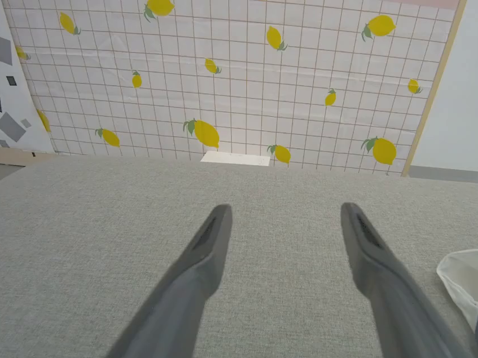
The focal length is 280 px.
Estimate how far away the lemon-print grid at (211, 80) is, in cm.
82.0
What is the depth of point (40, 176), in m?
0.36
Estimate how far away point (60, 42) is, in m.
0.76
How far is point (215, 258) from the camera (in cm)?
8.8
